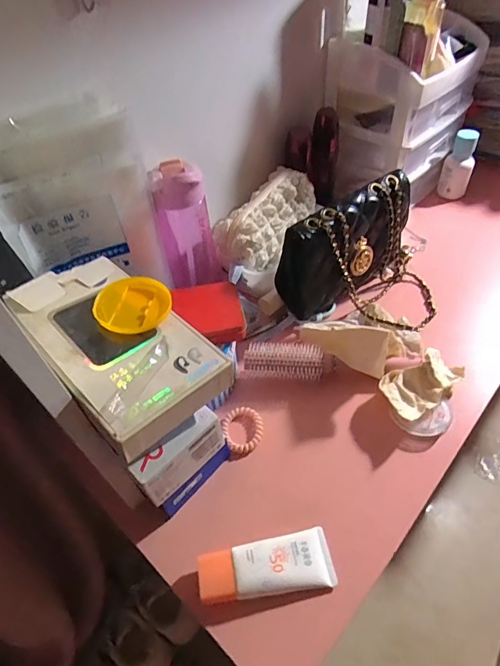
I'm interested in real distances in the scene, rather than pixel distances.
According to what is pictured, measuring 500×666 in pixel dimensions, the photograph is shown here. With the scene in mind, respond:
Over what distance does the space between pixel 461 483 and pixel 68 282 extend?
43.60 inches

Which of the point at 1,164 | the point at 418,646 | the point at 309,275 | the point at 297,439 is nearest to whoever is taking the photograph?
the point at 1,164

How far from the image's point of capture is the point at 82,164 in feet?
1.392

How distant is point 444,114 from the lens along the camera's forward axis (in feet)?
2.208

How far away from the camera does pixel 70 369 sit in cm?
32.0

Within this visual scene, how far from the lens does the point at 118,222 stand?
47.0cm

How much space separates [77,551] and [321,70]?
0.875m

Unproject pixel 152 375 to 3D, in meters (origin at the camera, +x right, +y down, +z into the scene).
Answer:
(-0.075, 0.033, 0.321)

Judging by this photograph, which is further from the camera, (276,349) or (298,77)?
(298,77)

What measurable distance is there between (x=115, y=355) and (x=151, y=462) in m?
0.109

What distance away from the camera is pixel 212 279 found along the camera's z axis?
60.7 centimetres

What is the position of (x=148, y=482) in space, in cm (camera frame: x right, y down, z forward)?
(-9.1, 13.4, 37.3)

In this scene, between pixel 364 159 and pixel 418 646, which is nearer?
pixel 364 159

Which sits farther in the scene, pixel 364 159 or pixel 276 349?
pixel 364 159

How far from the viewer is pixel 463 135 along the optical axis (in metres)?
0.690

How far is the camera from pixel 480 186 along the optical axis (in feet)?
2.448

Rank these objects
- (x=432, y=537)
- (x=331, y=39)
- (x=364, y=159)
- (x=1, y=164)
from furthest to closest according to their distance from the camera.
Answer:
(x=432, y=537) → (x=364, y=159) → (x=331, y=39) → (x=1, y=164)

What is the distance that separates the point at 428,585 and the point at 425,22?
1091 mm

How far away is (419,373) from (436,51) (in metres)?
0.481

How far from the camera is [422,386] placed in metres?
0.498

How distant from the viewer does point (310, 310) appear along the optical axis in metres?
0.592

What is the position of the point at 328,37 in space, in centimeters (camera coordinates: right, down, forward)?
(11.7, -43.7, 61.7)

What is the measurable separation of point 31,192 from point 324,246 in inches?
12.82
